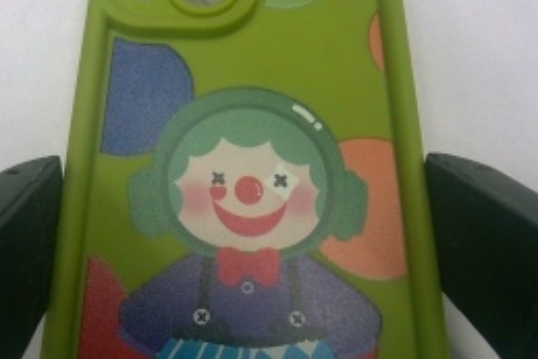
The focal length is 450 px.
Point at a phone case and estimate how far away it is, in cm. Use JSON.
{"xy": [244, 324], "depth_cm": 7.6}
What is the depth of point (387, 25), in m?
0.093
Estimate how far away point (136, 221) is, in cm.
8.2
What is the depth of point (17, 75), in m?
0.114
